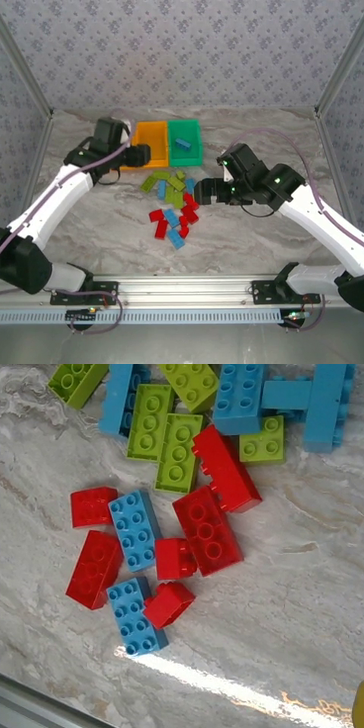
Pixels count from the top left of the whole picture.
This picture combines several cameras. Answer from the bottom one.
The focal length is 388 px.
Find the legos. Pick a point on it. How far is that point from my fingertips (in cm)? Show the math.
Where the fingertips would meet: pixel (164, 702), depth ≈ 9.3 cm
Legos: pixel (204, 526), depth ≈ 29.9 cm
Forward = object depth - fingertip depth = 29.9 - 9.3 = 20.6 cm
Right of the fingertips ≈ 3.3 cm
Down from the fingertips ≈ -5.8 cm
Total distance = sqrt(forward^2 + right^2 + down^2) = sqrt(20.6^2 + 3.3^2 + (-5.8)^2) = 21.7 cm
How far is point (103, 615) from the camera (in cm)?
36.0
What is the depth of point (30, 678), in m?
0.40
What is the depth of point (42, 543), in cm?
38.7
